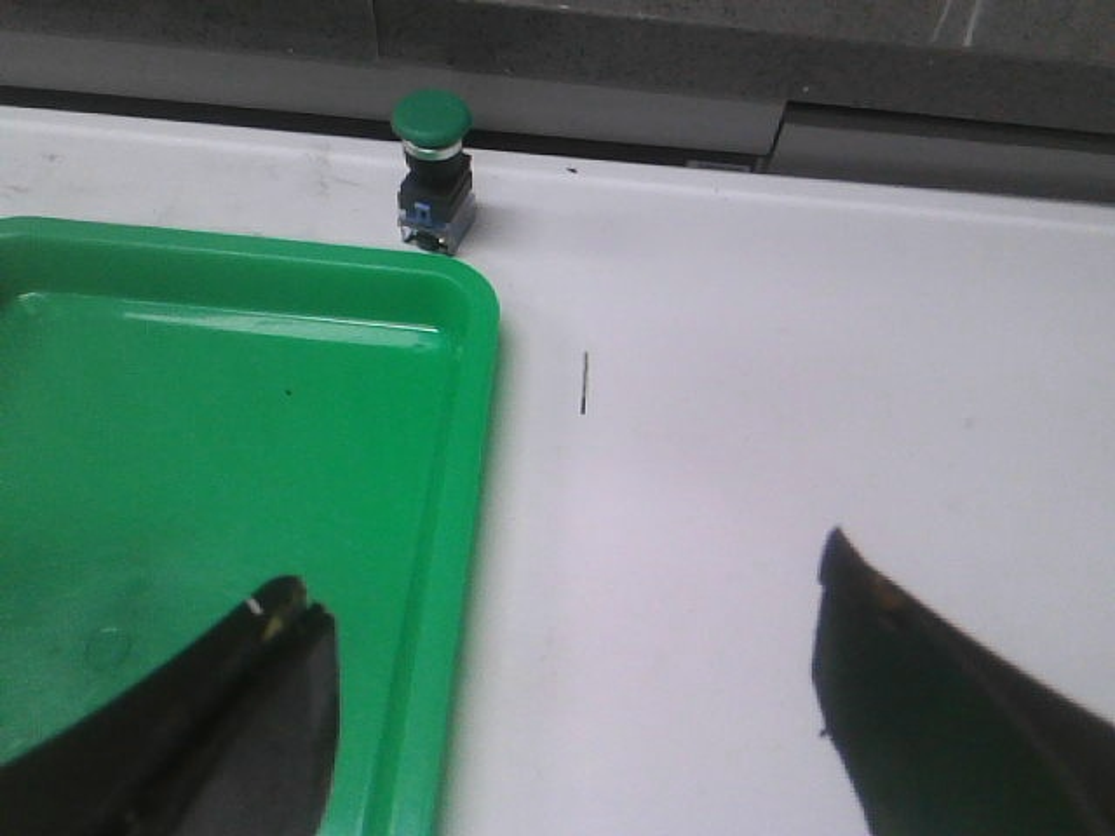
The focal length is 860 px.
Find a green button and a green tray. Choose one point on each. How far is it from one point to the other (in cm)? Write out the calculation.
Green button: at (431, 117), depth ≈ 40.5 cm
Green tray: at (234, 413), depth ≈ 38.7 cm
Gap in the image plane ≈ 16.3 cm
Depth gap = 40.5 − 38.7 = 1.8 cm
Straight-line distance = √(gap in the image plane² + depth gap²) = √(16.3² + 1.8²) = 16.4 cm
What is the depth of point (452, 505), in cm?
33.7
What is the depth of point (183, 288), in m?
0.415
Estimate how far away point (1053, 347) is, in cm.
44.8
